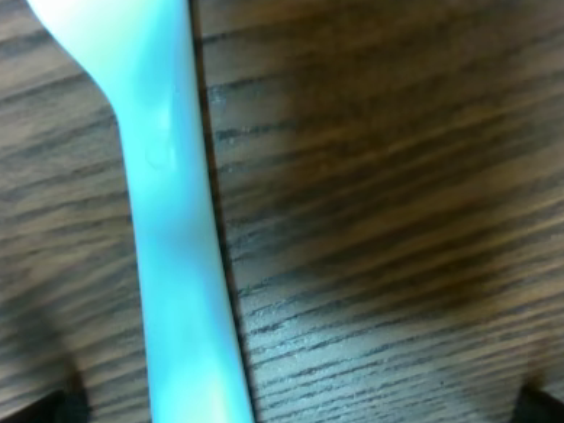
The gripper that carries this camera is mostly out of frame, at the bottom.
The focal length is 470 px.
The left/right gap between the gripper fingers and the white plastic utensil seen at (119, 25) measures 2.4 centimetres to the left.
To aim directly at the white plastic utensil seen at (119, 25), the end effector must shift, in its own camera frame, up.
